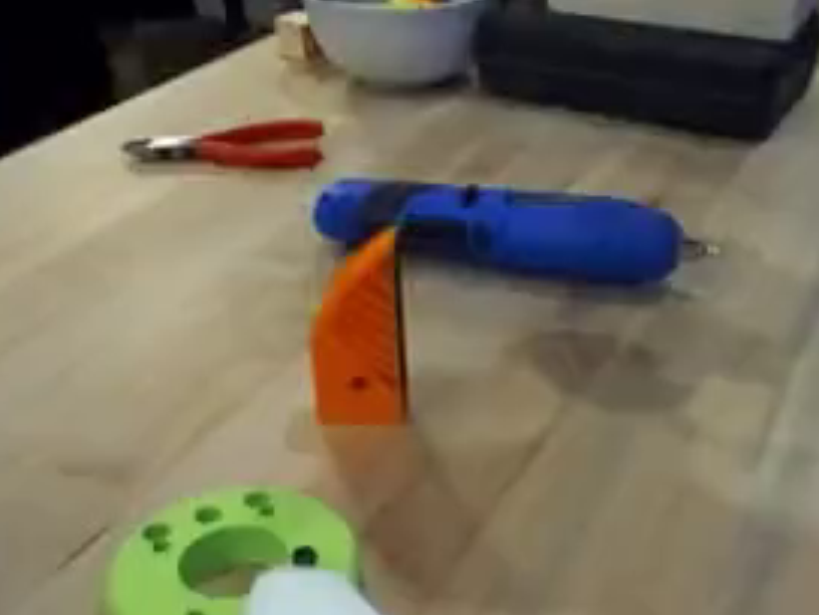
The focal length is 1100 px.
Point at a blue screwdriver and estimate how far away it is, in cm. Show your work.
Position in the image: (561, 236)
Edges: (314, 216), (686, 247)
Size in pixels = sqrt((686 - 314)^2 + (247 - 216)^2) = 373 px
True size: about 20.8 cm
Depth = focal length * true size / size in pixels = 1100 * 20.8 / 373 = 61.3 cm
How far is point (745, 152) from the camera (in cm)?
77.5
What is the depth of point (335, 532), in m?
0.402
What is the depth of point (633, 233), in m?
0.576
